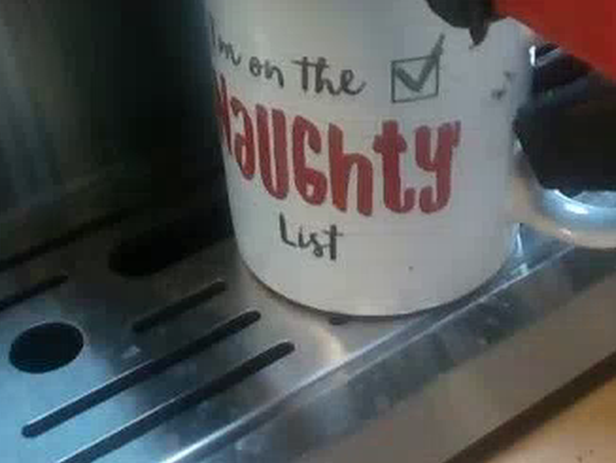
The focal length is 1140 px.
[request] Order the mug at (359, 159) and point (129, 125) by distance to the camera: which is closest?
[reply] mug at (359, 159)
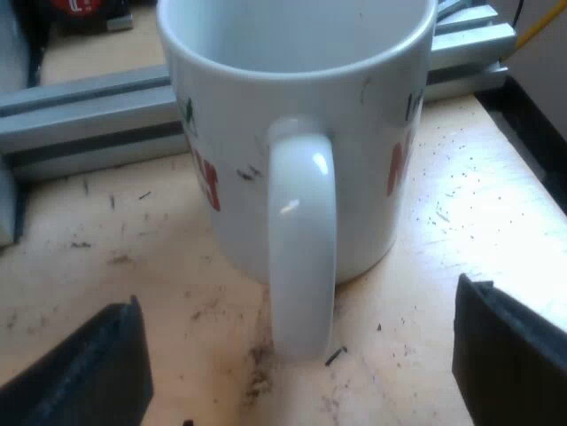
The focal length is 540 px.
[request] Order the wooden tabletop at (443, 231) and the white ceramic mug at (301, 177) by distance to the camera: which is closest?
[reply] white ceramic mug
